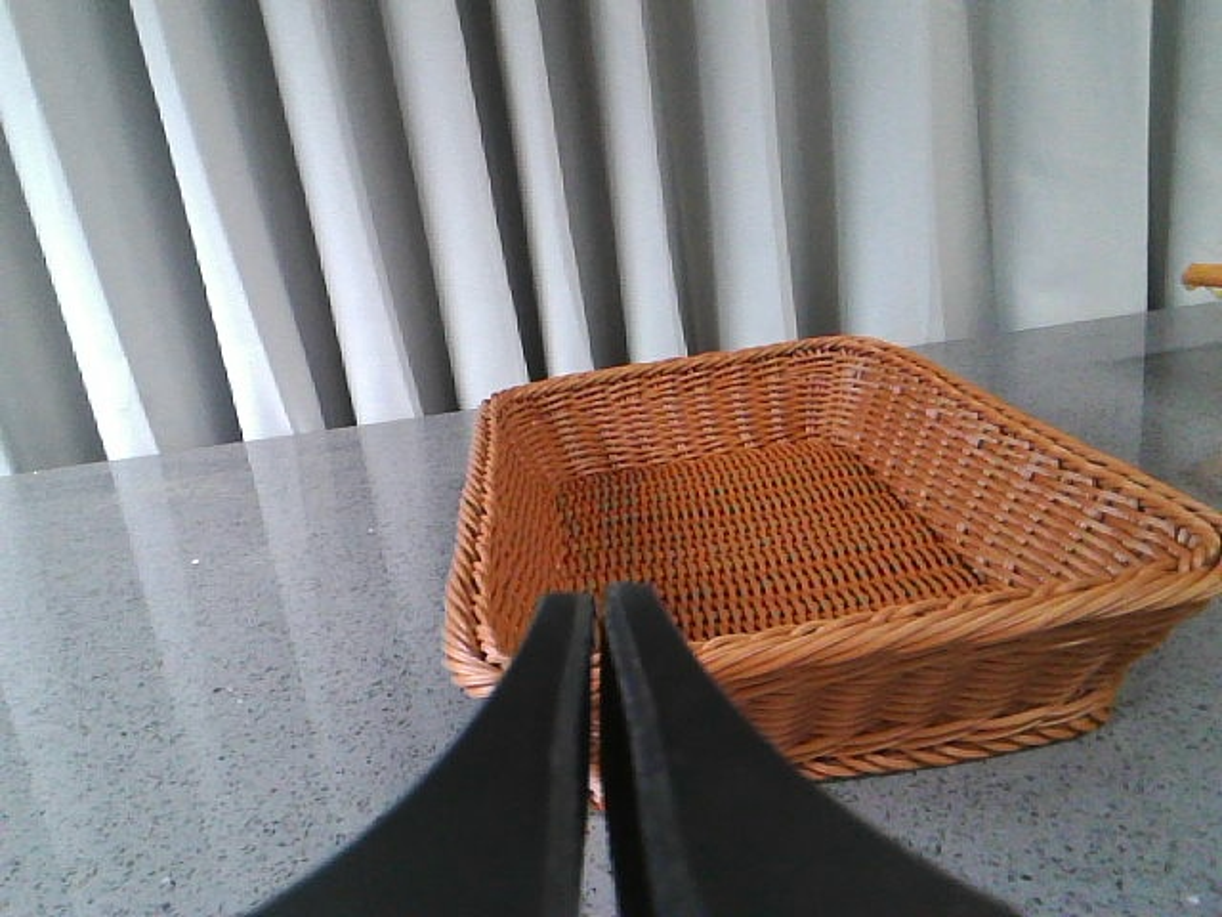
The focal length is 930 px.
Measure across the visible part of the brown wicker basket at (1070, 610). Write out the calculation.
Real size ≈ 27.3 cm
Edges: (467, 468), (1166, 636)
Apparent size = √((1166 - 467)² + (636 - 468)²) = 719 px
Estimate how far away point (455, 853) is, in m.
0.064
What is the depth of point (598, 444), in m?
0.554
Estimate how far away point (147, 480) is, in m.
0.688
